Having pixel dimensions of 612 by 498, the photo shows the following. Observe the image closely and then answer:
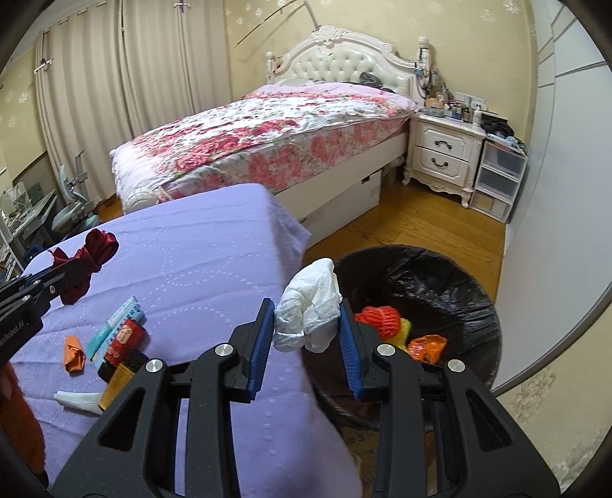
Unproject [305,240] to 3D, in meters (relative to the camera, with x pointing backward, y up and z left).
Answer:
(-0.429, 0.012, 0.002)

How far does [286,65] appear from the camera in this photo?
2.05 meters

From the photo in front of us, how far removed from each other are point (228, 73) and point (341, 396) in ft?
11.29

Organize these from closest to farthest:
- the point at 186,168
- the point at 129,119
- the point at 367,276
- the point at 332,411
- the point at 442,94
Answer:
the point at 332,411 < the point at 367,276 < the point at 186,168 < the point at 442,94 < the point at 129,119

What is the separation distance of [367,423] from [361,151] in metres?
1.13

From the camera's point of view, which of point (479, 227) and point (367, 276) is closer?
point (367, 276)

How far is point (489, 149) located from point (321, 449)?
66.40 inches

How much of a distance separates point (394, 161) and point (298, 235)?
4.285ft

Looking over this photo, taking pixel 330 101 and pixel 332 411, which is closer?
pixel 332 411

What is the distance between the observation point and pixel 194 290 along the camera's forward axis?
21.7cm

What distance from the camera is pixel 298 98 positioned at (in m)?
1.49

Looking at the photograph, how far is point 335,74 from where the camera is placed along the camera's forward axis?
1.76 meters

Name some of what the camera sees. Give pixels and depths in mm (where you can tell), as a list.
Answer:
- white nightstand (443, 153): 1279 mm
- orange paper scrap (74, 353)
- orange-red net ball (382, 315)
- orange wrapper (427, 346): 285 mm
- black-lined trash bin (451, 276): 311 mm
- floral bed (267, 130): 725 mm

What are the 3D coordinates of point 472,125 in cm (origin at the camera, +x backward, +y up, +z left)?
(-114.5, 82.6, -112.7)

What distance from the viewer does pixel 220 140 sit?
2.137 ft

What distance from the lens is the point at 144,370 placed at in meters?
0.06

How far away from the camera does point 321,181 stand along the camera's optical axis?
969 millimetres

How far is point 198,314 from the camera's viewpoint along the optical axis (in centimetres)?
19.4
